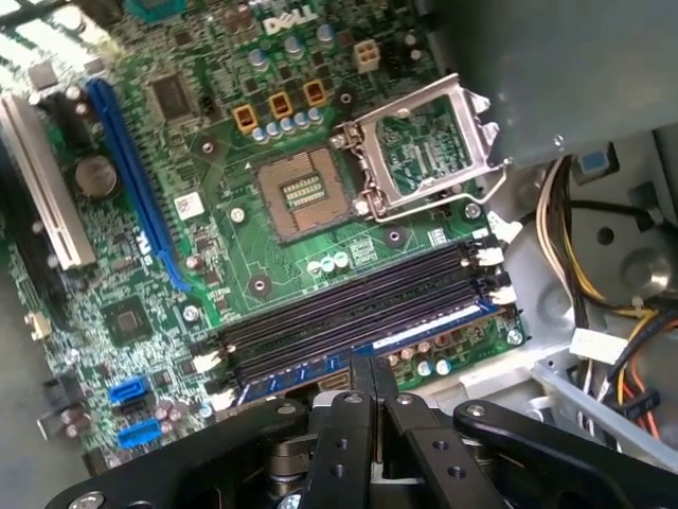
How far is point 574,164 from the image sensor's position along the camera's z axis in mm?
230

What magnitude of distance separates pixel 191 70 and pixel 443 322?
177 mm

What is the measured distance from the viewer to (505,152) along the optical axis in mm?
191

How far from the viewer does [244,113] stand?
8.18 inches

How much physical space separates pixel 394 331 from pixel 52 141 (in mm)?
197

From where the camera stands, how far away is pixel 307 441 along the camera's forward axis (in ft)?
0.351

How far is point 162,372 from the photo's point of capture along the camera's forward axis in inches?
8.74

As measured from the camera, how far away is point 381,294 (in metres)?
0.217

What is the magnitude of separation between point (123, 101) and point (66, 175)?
0.047 meters

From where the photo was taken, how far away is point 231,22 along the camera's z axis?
8.21 inches

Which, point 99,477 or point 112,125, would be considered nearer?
point 99,477

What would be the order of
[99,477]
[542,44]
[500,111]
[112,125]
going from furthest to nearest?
[112,125], [500,111], [542,44], [99,477]

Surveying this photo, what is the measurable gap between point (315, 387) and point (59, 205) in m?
0.153

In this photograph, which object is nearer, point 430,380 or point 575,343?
point 575,343

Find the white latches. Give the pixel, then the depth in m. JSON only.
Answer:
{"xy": [495, 258], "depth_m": 0.205}

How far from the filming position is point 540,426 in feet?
0.332

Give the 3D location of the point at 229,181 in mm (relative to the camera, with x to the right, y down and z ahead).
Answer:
(-57, -40, 215)

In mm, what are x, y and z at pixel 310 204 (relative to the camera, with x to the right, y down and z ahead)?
(-15, -28, 215)
